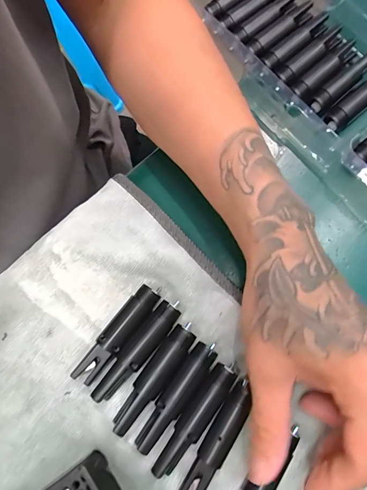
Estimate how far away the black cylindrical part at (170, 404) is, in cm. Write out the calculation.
Edge pixels: (212, 345), (138, 451)
Real size ≈ 8.0 cm
Size in the image = √((212 - 138)² + (451 - 345)²) = 129 px
Focal length ≈ 340 px
Depth = focal length × real size / size in the image = 340 × 8.0 / 129 = 21.1 cm
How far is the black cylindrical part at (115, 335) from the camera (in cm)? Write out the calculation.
Edge pixels: (150, 287), (74, 379)
Real size ≈ 7.8 cm
Size in the image = √((150 - 74)² + (379 - 287)²) = 119 px
Depth = focal length × real size / size in the image = 340 × 7.8 / 119 = 22.3 cm
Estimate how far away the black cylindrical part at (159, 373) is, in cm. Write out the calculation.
Edge pixels: (188, 325), (113, 431)
Real size ≈ 8.2 cm
Size in the image = √((188 - 113)² + (431 - 325)²) = 130 px
Depth = focal length × real size / size in the image = 340 × 8.2 / 130 = 21.4 cm
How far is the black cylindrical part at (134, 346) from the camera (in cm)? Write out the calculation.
Edge pixels: (172, 306), (97, 402)
Real size ≈ 7.8 cm
Size in the image = √((172 - 97)² + (402 - 306)²) = 122 px
Depth = focal length × real size / size in the image = 340 × 7.8 / 122 = 21.7 cm
